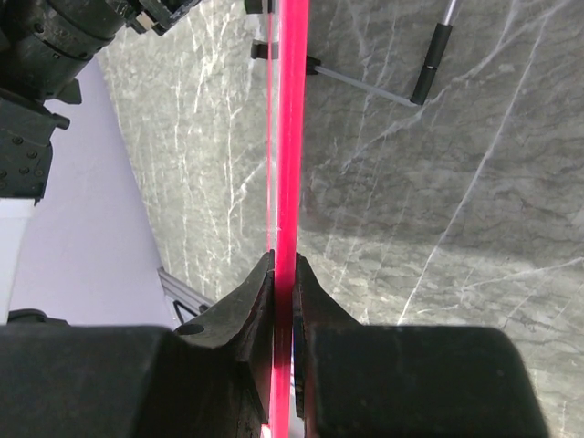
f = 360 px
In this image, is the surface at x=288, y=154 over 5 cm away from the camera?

Yes

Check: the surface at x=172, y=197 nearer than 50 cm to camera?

No

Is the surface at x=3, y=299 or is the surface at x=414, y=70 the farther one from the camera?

The surface at x=3, y=299 sits farther back.

